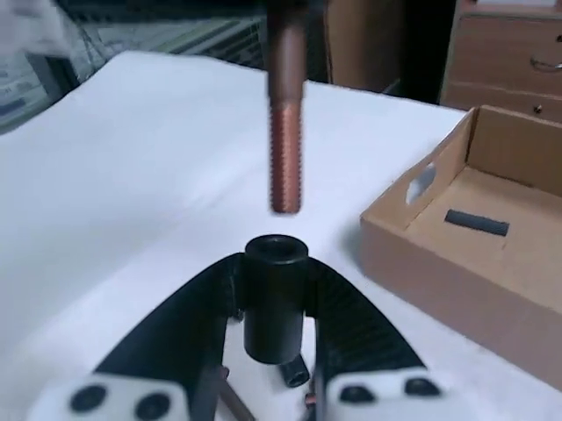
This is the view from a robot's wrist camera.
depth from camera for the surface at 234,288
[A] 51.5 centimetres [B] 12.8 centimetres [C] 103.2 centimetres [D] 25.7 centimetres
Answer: [B]
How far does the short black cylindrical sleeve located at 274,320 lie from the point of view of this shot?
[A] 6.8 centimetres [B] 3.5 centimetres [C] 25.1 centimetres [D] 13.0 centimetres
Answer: [D]
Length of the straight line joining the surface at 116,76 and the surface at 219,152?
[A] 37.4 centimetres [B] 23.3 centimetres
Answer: [A]
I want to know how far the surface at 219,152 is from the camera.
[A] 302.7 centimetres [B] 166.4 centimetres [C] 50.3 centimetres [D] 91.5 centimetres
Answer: [C]
